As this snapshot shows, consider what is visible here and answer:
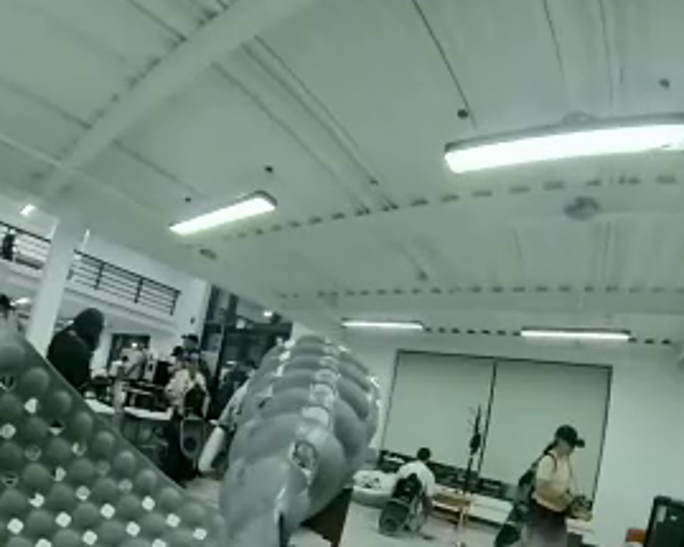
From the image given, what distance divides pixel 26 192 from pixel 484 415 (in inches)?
213.15

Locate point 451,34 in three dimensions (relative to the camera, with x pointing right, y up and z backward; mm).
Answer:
(488, 1009, -1601)

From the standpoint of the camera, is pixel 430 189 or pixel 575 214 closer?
pixel 575 214

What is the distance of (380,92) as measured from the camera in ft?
6.52

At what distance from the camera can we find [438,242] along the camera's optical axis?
3.19 metres

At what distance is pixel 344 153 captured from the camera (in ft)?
8.17

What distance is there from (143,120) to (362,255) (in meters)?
2.14

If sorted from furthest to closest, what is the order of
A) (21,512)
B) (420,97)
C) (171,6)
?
(420,97), (171,6), (21,512)

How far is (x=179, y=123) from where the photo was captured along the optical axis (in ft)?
7.58

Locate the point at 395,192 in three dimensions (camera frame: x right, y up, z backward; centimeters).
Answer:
(37.5, 56.5, -278.9)

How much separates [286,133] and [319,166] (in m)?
0.35

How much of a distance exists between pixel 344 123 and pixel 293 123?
0.969 ft

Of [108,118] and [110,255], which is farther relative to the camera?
[110,255]

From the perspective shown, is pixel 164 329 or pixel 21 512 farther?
pixel 164 329

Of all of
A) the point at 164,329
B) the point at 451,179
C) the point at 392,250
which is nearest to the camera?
the point at 451,179

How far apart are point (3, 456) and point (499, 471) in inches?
198.42

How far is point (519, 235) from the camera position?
2919 millimetres

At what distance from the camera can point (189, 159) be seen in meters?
2.64

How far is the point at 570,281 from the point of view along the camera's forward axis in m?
3.39

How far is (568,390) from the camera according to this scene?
425.2 cm

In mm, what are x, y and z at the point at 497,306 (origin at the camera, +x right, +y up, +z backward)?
(1531, -286, -3842)

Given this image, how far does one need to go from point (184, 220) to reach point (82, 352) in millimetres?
1283

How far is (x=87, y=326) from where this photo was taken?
2213mm
